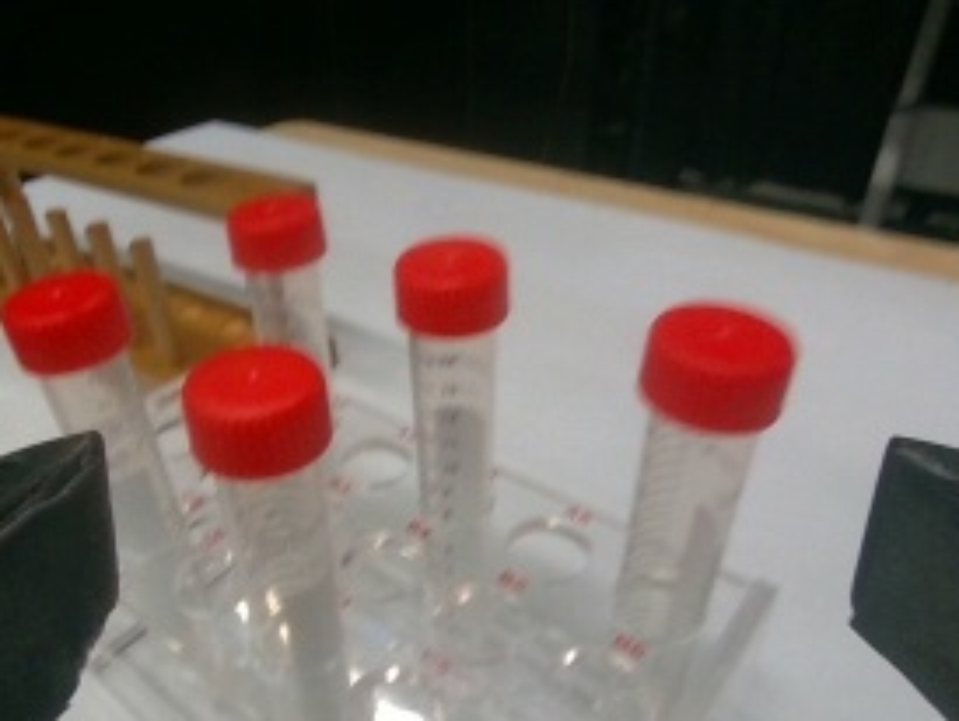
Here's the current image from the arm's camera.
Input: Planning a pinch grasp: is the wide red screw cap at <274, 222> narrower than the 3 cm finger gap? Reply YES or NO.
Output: YES.
